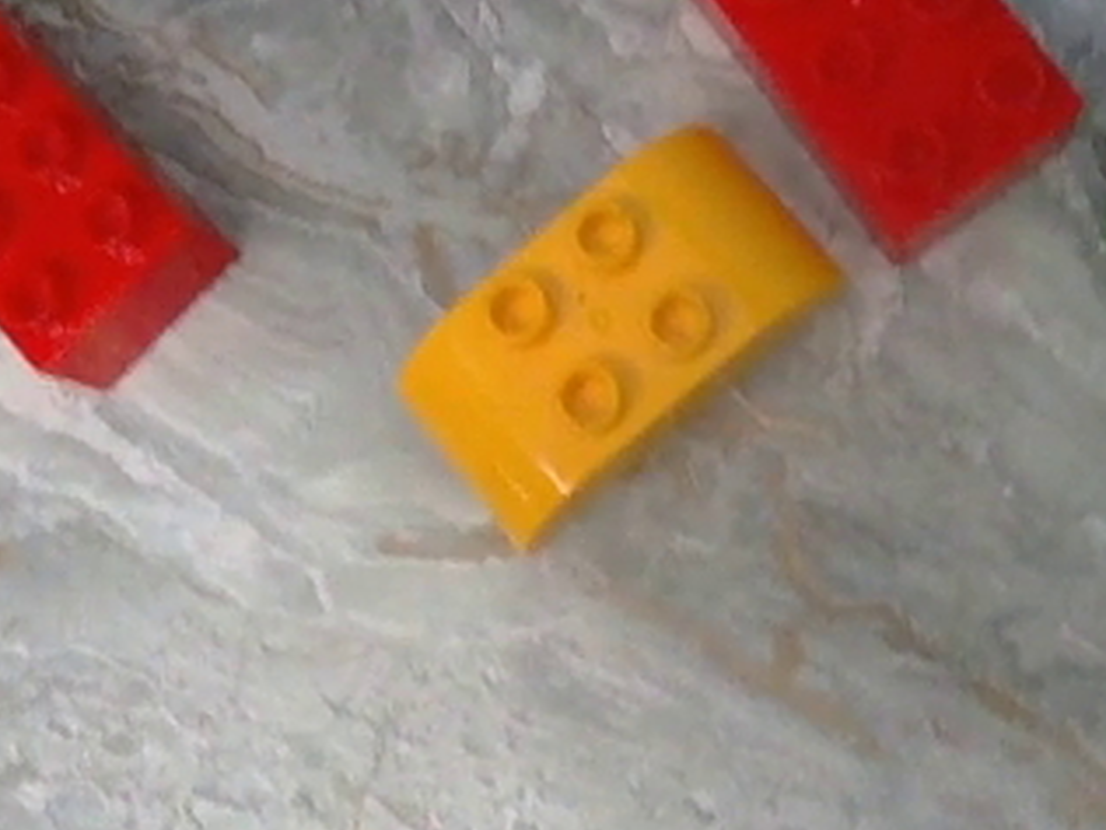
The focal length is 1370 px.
Q: Which way, left or right, should the long red lego @ column 859, row 12 be dragged across the image to reach the orange-yellow lego @ column 642, row 295?
A: left
Q: Compared to the long red lego @ column 859, row 12, which way vertically is the orange-yellow lego @ column 642, row 295 in the image, down or up?
A: down
Q: if the fingers only open to 5 cm, is the orange-yellow lego @ column 642, row 295 too wide for them? Return a boolean.
A: false
